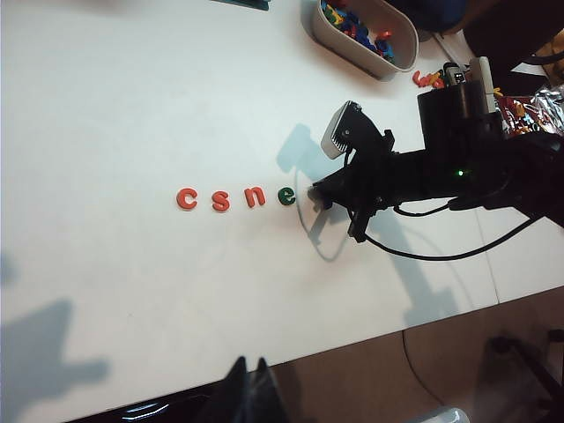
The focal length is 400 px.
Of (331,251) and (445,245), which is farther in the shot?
(445,245)

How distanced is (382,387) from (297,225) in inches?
44.15

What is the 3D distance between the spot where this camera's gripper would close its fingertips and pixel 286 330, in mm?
397

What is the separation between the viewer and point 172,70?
0.491 metres

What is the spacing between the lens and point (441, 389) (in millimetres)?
1538

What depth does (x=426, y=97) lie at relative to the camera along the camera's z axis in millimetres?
403

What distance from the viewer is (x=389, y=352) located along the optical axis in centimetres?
146.9

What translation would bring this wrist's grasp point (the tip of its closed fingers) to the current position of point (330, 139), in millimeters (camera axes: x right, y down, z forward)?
(53, -115, 325)

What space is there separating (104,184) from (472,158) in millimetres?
372

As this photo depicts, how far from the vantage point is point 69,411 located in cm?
36.1

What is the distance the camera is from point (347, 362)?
1.376 metres

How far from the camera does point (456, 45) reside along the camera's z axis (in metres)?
0.793

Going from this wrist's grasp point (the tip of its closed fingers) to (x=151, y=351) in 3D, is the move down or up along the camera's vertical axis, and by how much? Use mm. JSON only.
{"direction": "down", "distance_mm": 102}

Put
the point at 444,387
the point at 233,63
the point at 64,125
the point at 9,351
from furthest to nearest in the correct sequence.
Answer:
the point at 444,387 > the point at 233,63 > the point at 64,125 > the point at 9,351

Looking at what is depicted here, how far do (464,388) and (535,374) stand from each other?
0.389 m

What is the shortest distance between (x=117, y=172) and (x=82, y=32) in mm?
167

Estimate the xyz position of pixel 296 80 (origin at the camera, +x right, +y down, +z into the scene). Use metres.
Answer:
(0.010, -0.191, 0.580)

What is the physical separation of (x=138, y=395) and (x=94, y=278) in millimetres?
121

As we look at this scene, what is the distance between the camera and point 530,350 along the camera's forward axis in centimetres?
182.1

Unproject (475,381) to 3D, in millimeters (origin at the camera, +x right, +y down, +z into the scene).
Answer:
(753, 683, 1629)

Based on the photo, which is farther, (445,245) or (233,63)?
(445,245)

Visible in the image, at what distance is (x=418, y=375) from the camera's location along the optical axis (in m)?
1.502

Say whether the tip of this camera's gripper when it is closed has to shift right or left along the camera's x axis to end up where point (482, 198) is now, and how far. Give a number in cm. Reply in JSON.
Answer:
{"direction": "right", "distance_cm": 19.0}

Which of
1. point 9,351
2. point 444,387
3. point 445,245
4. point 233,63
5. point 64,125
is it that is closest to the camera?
point 9,351

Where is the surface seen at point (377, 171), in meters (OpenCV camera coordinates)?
(0.099, -0.046, 0.448)

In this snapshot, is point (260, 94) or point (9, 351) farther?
point (260, 94)
